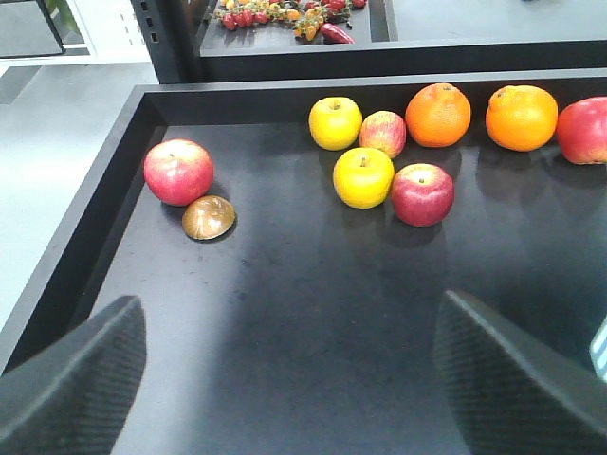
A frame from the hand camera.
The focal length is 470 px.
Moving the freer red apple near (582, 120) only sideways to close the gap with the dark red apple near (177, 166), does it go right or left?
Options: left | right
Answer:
left
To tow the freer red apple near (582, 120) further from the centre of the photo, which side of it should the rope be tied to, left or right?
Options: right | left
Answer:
right
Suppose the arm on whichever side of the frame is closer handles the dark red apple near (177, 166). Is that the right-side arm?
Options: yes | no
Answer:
no
